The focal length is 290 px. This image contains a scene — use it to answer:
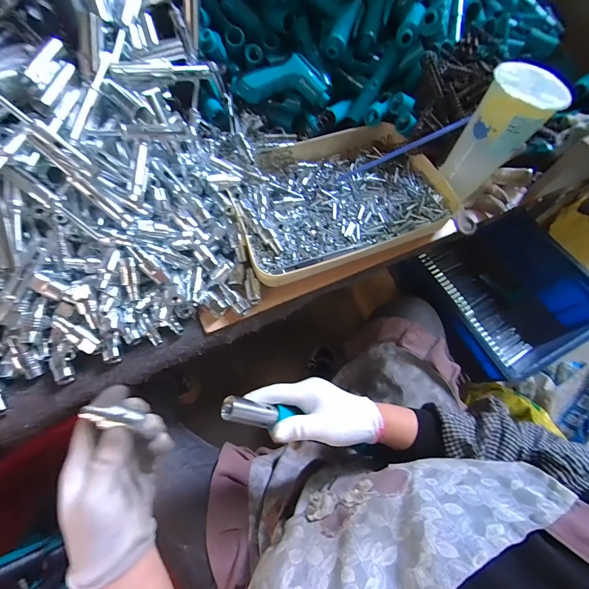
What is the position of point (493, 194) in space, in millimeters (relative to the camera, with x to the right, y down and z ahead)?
(328, -165, 474)

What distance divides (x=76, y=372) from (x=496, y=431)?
49.4 cm

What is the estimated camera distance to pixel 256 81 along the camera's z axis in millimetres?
439

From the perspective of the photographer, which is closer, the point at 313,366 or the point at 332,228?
the point at 332,228

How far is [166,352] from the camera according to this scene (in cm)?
36.7

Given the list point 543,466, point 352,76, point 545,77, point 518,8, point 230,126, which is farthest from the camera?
point 518,8

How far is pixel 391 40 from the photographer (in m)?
0.492

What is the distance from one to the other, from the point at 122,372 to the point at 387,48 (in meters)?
0.653

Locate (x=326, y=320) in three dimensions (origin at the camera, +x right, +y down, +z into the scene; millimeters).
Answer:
(115, 92, 1034)

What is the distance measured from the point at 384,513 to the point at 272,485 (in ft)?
0.834

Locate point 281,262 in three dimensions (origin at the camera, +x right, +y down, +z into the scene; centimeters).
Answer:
(-1.7, -4.2, 38.1)

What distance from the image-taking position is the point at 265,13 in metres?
0.484

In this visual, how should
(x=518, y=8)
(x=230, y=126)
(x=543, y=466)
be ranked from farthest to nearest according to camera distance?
(x=518, y=8) → (x=230, y=126) → (x=543, y=466)

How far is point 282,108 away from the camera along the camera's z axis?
48.5 centimetres

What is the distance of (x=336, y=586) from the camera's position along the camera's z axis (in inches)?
7.88

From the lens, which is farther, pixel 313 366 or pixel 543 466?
pixel 313 366

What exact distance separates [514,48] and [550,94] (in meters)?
0.347

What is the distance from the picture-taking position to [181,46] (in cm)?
40.8

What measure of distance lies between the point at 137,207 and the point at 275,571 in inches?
15.55

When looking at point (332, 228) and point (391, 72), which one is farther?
point (391, 72)

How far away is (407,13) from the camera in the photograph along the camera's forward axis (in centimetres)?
47.1

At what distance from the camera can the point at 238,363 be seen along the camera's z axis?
34.44 inches

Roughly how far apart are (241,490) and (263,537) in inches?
2.84
